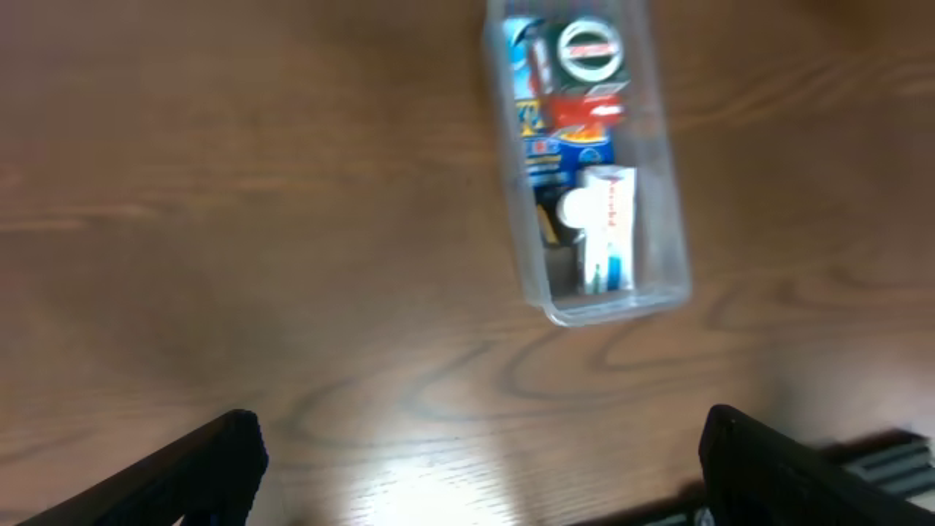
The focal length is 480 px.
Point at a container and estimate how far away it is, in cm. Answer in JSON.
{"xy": [675, 219], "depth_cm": 41.4}
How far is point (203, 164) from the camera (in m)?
0.449
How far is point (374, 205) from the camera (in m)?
0.470
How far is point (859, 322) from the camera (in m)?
0.538
